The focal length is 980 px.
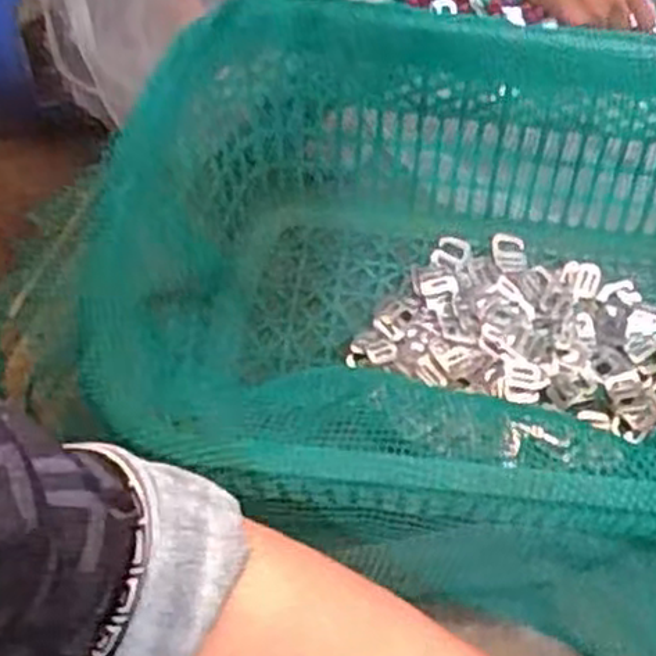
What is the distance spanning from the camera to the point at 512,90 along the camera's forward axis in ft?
2.249

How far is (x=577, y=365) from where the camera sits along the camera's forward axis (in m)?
0.693

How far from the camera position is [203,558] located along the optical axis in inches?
13.74

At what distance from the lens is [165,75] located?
649 millimetres

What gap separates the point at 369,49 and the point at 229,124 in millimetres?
112

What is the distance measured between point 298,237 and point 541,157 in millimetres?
196

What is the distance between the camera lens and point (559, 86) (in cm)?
67.9

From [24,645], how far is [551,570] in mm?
298

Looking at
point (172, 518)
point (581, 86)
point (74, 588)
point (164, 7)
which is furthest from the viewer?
point (164, 7)

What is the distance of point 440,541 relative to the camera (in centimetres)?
50.8

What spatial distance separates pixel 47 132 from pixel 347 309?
443 millimetres

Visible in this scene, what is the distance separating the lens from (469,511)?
0.496 meters

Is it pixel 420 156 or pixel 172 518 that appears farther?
pixel 420 156

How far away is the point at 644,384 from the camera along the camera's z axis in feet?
2.253

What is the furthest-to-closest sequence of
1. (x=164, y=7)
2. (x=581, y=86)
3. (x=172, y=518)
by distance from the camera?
(x=164, y=7) → (x=581, y=86) → (x=172, y=518)

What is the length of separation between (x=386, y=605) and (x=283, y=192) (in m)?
0.426

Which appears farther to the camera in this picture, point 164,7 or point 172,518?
point 164,7

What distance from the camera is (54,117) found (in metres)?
1.005

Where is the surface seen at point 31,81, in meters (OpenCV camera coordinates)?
(-0.278, -0.234, 0.979)

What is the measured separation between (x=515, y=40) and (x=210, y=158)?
0.746ft

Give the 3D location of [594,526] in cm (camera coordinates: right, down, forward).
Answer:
(13.7, 10.2, 48.8)

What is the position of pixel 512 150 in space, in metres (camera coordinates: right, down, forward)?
(0.139, -0.133, 0.727)
